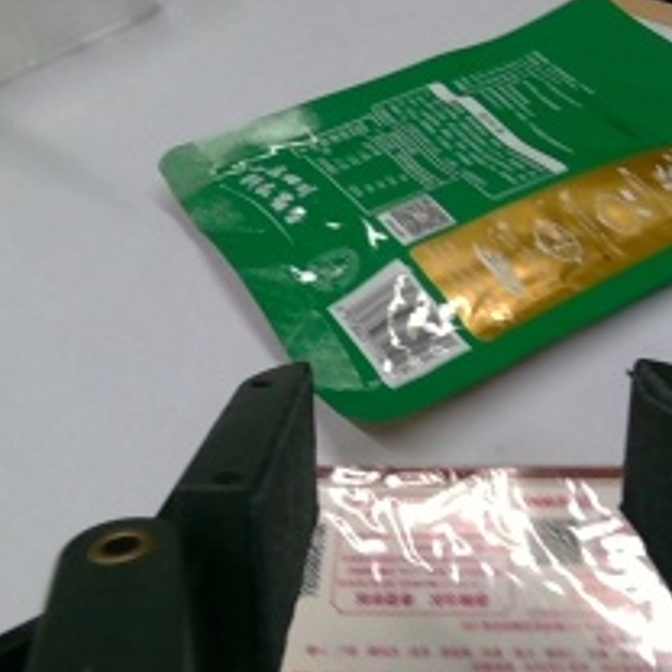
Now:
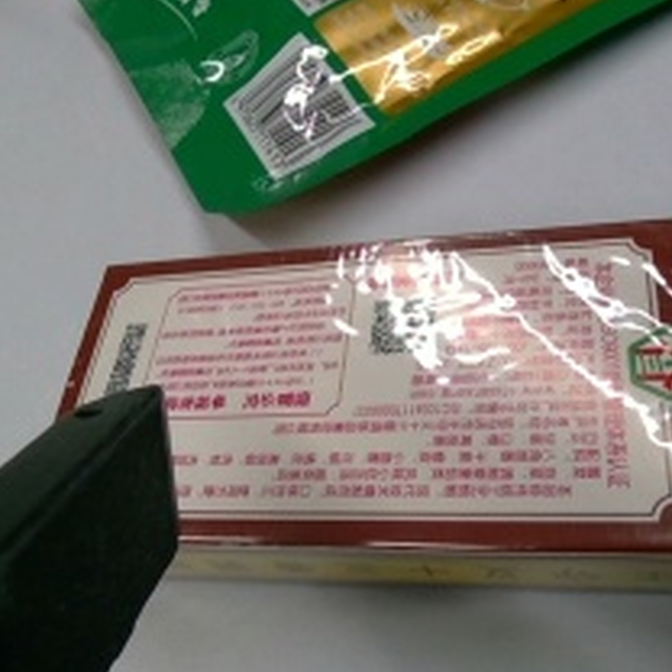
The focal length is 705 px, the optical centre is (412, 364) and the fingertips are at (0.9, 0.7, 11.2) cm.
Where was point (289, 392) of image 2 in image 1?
[468, 594]
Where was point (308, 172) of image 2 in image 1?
[419, 384]
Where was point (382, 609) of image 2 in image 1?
out of view
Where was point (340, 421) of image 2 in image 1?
[517, 621]
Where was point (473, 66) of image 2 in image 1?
[546, 306]
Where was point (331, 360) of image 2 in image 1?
[499, 567]
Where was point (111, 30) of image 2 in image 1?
[208, 225]
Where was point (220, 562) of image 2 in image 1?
out of view
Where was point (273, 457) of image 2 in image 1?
[464, 650]
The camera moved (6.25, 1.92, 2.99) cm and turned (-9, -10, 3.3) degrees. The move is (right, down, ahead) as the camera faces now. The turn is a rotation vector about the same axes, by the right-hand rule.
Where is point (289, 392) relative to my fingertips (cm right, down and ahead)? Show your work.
Same point in image 1: (468, 594)
Lens distortion: small
Corrected for the turn = (468, 594) rotated by (9, 10, -3.3) degrees = (601, 474)
Shift in x = 601 - 289 = 312 px
Pixels from centre = 601 - 412 = 189 px
Depth = (focal length * move right - pixels from centre * move ahead) / shift = (705 * 6.25 - 189 * 2.99) / 312 = (4406.25 - 565.11) / 312 = 3841.14 / 312 = 12.3 cm
Right of the camera = (x - centre x) * depth / focal length = (289 - 412) * 12.3 / 705 = -2.1 cm
Down from the camera = (y - centre y) * depth / focal length = (392 - 364) * 12.3 / 705 = 0.5 cm
From the fingertips = (right, down, depth) - fingertips = (-2.1, 0.5, 12.3) - (0.9, 0.7, 11.2) = (-3.0, -0.2, 1.1) cm
Between the fingers? maybe
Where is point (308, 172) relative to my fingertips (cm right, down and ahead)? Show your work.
Same point in image 1: (419, 384)
Lens distortion: small
Corrected for the turn = (419, 384) rotated by (9, 10, -3.3) degrees = (542, 268)
Shift in x = 542 - 308 = 234 px
Pixels from centre = 542 - 412 = 130 px
Depth = (focal length * move right - pixels from centre * move ahead) / shift = (705 * 6.25 - 130 * 2.99) / 234 = (4406.25 - 388.7) / 234 = 4017.55 / 234 = 17.2 cm
Right of the camera = (x - centre x) * depth / focal length = (308 - 412) * 17.2 / 705 = -2.5 cm
Down from the camera = (y - centre y) * depth / focal length = (172 - 364) * 17.2 / 705 = -4.7 cm
From the fingertips = (right, down, depth) - fingertips = (-2.5, -4.7, 17.2) - (0.9, 0.7, 11.2) = (-3.4, -5.4, 6.0) cm
Between the fingers? no
